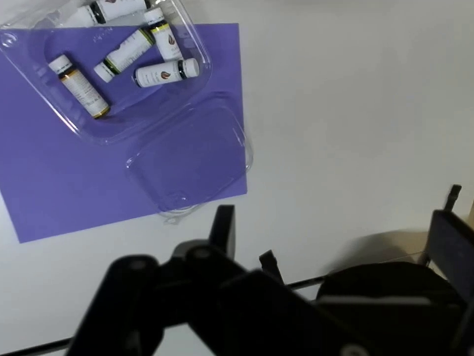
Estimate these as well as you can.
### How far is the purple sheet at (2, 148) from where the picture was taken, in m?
Approx. 0.435 m.

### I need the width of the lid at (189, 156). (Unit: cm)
Approx. 17.5 cm.

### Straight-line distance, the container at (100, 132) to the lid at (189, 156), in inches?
Approx. 4.9 in.

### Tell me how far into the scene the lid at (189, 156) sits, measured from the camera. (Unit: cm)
Approx. 54.0 cm.

